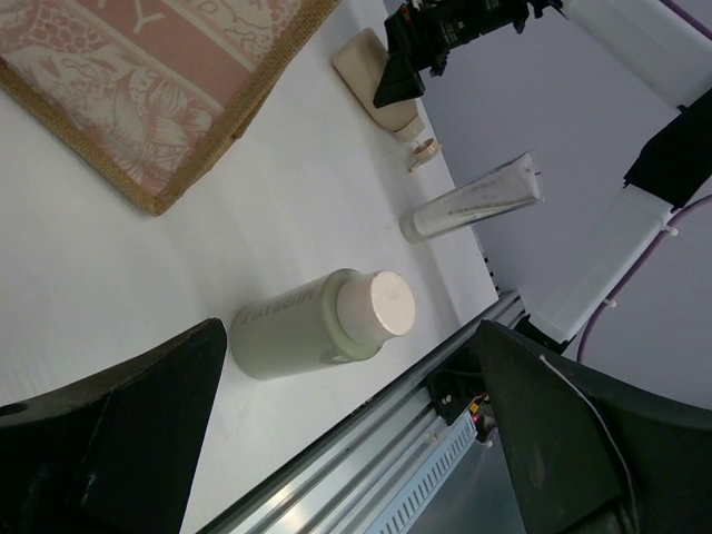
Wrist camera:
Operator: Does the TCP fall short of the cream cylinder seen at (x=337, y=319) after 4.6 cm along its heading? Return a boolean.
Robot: True
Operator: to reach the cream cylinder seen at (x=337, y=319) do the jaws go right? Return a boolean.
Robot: False
